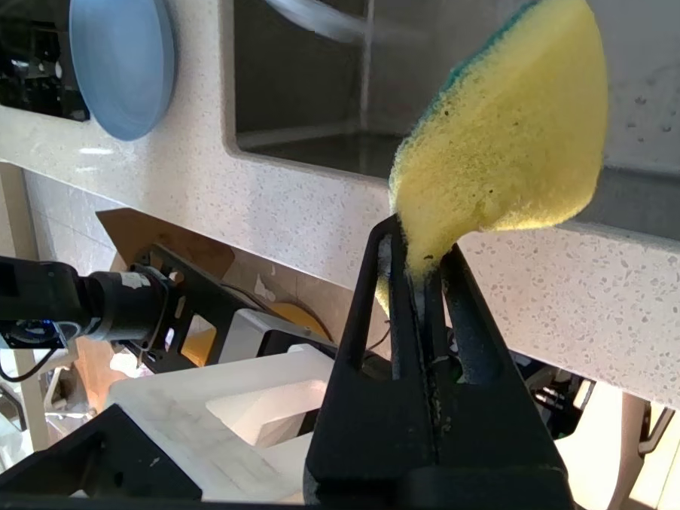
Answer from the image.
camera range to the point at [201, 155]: 53.6 centimetres
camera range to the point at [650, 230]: 29.2 centimetres
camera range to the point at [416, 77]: 58.3 centimetres
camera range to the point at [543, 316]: 33.1 centimetres
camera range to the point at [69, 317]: 53.4 centimetres
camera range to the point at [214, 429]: 31.8 centimetres
